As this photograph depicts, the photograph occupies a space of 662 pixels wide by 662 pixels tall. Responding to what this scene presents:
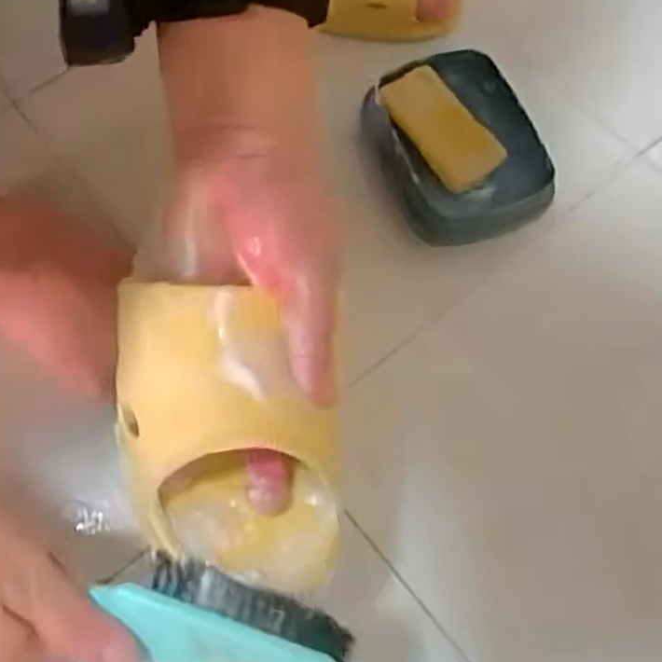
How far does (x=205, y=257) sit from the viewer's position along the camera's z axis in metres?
0.323

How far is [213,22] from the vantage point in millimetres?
297

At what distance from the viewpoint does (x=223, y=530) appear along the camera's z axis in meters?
0.319

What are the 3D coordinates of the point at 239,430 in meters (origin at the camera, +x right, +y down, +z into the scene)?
(-0.040, 0.040, 0.299)

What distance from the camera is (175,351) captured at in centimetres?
30.5

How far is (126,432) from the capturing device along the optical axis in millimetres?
307

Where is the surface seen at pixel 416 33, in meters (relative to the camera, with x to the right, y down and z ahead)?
(0.060, -0.231, 0.564)

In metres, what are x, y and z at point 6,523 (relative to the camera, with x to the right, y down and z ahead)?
(-0.132, 0.077, 0.283)

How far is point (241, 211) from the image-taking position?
303 mm

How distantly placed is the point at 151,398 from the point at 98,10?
0.548 ft

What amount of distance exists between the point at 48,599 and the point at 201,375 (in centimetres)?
10.7

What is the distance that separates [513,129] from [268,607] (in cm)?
37.3

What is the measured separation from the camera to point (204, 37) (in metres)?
0.301

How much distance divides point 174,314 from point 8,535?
0.111m

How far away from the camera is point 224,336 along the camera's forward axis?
0.309m

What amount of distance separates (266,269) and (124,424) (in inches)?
3.57

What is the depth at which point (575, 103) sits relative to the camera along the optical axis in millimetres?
653

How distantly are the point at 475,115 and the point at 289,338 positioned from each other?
0.297 metres
